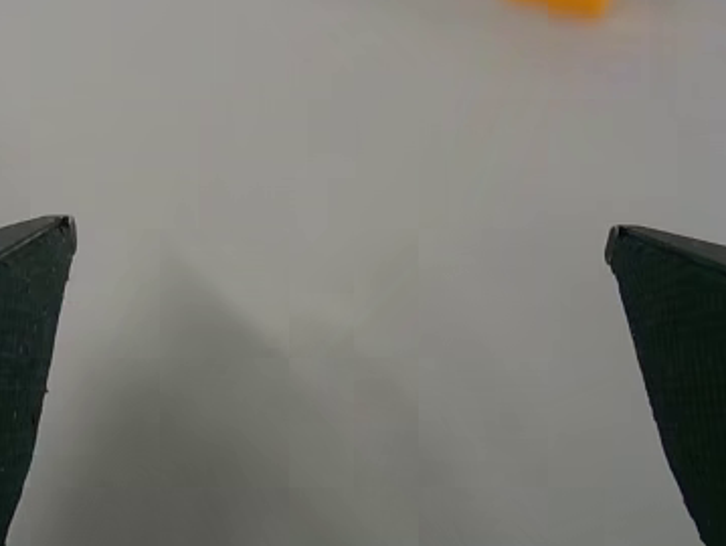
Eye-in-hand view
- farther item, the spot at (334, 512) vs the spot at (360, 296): the spot at (360, 296)
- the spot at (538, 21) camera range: 9.1 inches
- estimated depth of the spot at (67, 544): 3.5 inches
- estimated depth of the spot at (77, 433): 4.0 inches
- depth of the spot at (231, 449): 4.2 inches
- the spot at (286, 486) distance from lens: 4.1 inches
